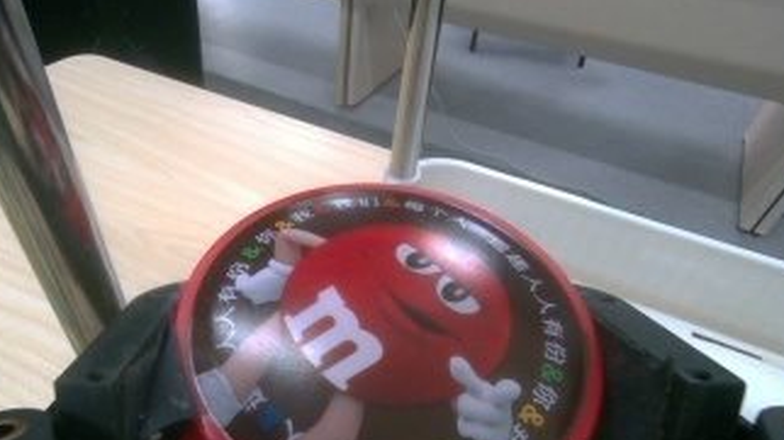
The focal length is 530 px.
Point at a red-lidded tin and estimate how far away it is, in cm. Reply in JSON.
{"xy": [385, 334], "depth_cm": 7.9}
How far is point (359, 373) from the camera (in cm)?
7.6
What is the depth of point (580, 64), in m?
2.078
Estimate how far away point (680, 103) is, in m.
1.884
